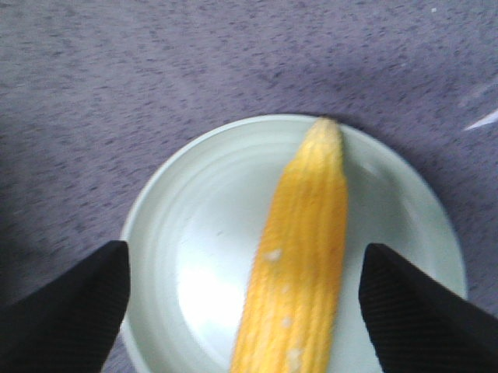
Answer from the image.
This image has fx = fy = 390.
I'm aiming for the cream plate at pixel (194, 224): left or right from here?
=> Left
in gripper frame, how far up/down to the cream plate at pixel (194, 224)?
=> Down by 4.7 centimetres
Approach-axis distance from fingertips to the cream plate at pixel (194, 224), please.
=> 11.7 centimetres
